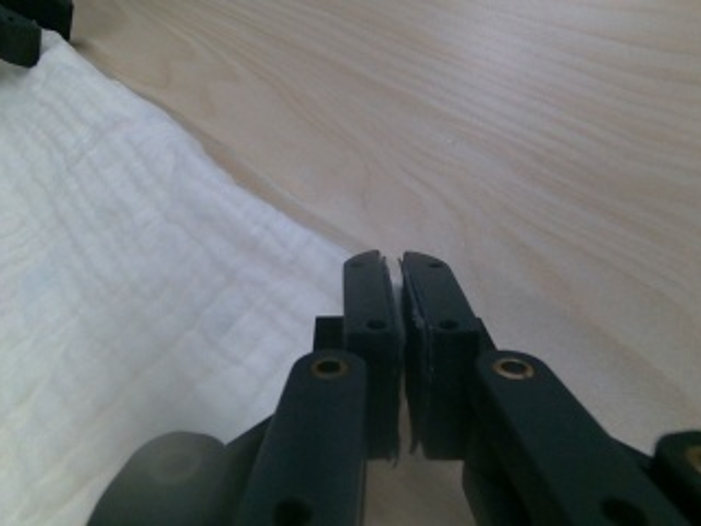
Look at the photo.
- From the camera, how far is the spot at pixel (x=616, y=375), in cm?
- 11.0 cm
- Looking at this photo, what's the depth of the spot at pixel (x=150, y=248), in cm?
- 16.0 cm
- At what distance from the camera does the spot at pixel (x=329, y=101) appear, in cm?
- 18.9 cm
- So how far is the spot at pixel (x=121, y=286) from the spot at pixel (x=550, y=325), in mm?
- 129 mm
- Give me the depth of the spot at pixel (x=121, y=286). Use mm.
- 153 mm
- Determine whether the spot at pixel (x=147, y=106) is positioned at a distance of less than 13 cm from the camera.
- nope
